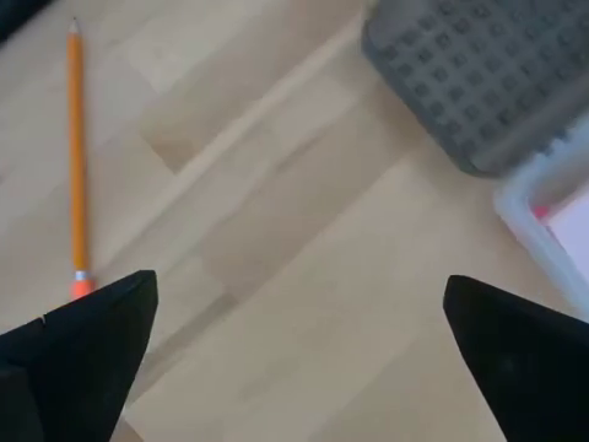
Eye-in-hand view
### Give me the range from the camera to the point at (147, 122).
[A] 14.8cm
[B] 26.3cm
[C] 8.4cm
[B] 26.3cm

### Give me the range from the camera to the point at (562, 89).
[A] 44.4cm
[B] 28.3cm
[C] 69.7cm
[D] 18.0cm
[B] 28.3cm

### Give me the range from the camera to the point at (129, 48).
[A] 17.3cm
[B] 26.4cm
[B] 26.4cm

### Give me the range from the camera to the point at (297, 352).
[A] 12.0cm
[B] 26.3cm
[B] 26.3cm

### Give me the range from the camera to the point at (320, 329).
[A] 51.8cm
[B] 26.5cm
[B] 26.5cm

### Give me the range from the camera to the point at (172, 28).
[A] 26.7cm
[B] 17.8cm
[A] 26.7cm

